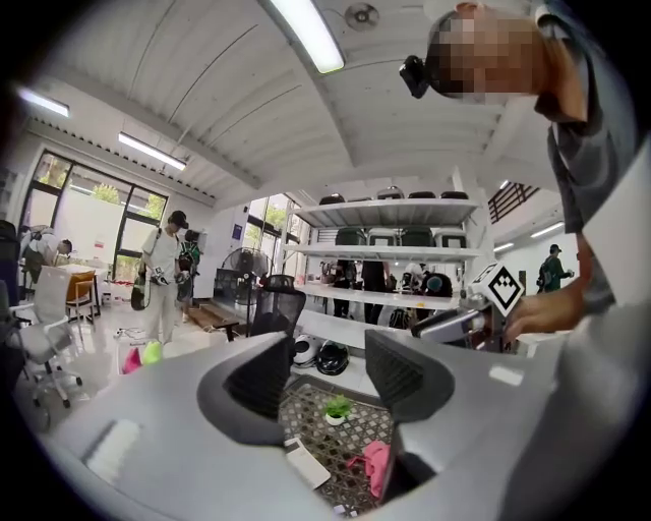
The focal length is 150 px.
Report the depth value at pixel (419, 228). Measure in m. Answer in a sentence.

Looking through the camera, pixel (419, 228) is about 1.30 metres away.

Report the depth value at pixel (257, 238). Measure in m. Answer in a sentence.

Looking through the camera, pixel (257, 238) is about 5.34 metres away.

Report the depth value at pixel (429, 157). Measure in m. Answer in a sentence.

Looking through the camera, pixel (429, 157) is about 1.63 metres away.

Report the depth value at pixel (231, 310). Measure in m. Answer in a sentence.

Looking through the camera, pixel (231, 310) is about 2.76 metres away.

